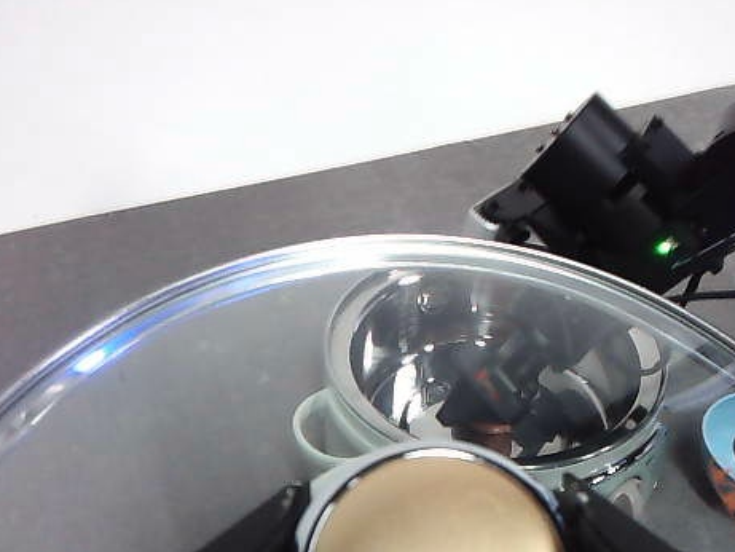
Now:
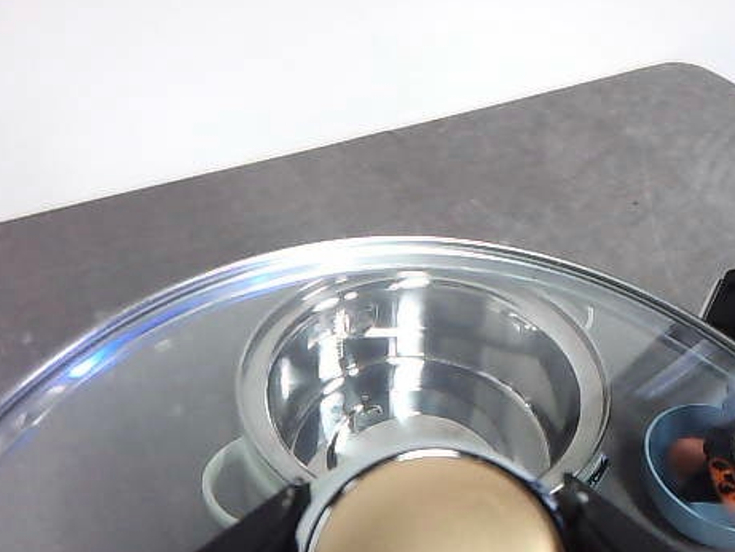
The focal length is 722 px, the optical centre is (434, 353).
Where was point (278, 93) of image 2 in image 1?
[366, 102]
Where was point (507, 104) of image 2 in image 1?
hidden
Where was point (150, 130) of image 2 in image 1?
[250, 132]
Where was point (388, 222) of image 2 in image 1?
[462, 222]
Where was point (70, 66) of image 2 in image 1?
[185, 71]
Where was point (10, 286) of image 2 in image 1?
[121, 266]
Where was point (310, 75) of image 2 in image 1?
[396, 87]
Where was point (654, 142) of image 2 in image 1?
hidden
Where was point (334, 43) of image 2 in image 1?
[420, 57]
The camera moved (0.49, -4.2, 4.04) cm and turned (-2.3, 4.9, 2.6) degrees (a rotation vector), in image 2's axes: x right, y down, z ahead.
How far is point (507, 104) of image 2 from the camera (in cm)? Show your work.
Same point in image 1: hidden, so can't triangulate
Depth ≈ 102.6 cm
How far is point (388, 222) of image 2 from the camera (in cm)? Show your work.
Same point in image 1: (462, 222)
Lens distortion: small
Corrected for the turn = (462, 222) rotated by (2.3, -4.9, -2.6) degrees = (394, 192)
Disparity in y = 192 - 222 = -30 px
Pixels from centre = 192 - 353 = -161 px
Depth = (focal length · move down - pixels from centre · move ahead) / disparity = (722 · (-4.2) - (-161) · 4.04) / (-30) = (-3032.4 - (-650.44)) / (-30) = -2381.96 / (-30) = 79.4 cm
